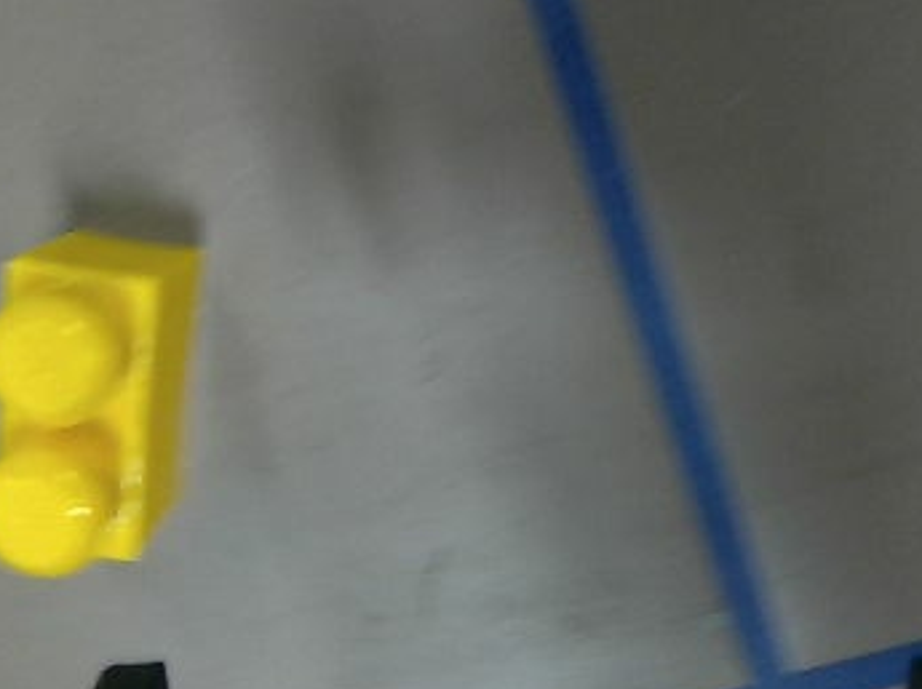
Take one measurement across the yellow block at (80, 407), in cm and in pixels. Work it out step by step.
True size ≈ 7.3 cm
Edge pixels: (65, 572), (96, 235)
Apparent size = √((96 - 65)² + (572 - 235)²) = 338 px
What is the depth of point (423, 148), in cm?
27.7
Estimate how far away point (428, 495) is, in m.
0.292
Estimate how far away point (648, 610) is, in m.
0.294
